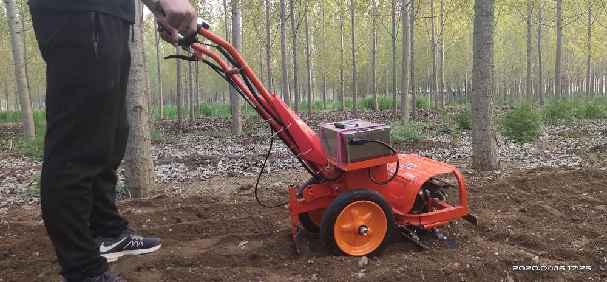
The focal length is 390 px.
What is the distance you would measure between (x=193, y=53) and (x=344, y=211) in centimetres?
144

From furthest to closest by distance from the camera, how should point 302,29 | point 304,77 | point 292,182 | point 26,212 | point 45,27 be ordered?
1. point 304,77
2. point 302,29
3. point 292,182
4. point 26,212
5. point 45,27

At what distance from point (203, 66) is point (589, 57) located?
73.3 ft

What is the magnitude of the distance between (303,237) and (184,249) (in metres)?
0.87

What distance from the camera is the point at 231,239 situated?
10.1ft

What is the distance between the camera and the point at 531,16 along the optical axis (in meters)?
16.2

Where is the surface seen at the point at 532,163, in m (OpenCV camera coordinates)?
(3.62, 0.35, 6.19)

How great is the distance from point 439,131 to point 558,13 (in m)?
8.86

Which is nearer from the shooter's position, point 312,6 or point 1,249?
point 1,249

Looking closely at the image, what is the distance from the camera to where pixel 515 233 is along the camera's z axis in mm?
3135

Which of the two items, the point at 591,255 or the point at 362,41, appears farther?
the point at 362,41

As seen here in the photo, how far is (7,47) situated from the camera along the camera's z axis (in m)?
24.3

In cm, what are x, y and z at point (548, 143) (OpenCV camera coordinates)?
(501, 6, 801)

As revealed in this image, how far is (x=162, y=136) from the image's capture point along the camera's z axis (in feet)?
36.1

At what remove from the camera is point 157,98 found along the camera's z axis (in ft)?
179

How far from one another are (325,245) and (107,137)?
5.42ft

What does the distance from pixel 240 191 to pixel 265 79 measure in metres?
26.3

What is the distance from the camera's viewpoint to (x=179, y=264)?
2.57 meters

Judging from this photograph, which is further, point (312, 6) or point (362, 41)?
point (362, 41)

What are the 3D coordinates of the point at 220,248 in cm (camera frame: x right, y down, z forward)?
(-61, 79, 289)

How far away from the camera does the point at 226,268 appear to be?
2459 millimetres

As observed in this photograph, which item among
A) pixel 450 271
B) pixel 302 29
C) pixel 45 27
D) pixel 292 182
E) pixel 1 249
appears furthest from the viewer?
pixel 302 29

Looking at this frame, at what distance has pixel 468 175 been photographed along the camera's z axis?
5.27m
